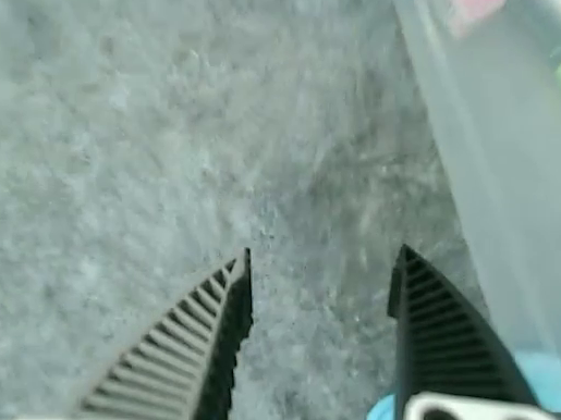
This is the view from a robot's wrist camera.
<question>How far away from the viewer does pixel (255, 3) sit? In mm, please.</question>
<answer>The camera is 190 millimetres from pixel (255, 3).</answer>
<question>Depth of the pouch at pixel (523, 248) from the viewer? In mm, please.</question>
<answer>The pouch at pixel (523, 248) sits about 170 millimetres away.</answer>
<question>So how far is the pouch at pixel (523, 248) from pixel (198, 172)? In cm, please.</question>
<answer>My estimate is 12.0 centimetres.</answer>
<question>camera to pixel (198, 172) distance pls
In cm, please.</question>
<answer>Close to 18.5 centimetres.</answer>
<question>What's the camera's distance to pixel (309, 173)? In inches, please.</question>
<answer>It's about 7.1 inches away.</answer>
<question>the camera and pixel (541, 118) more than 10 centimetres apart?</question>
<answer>Yes.</answer>
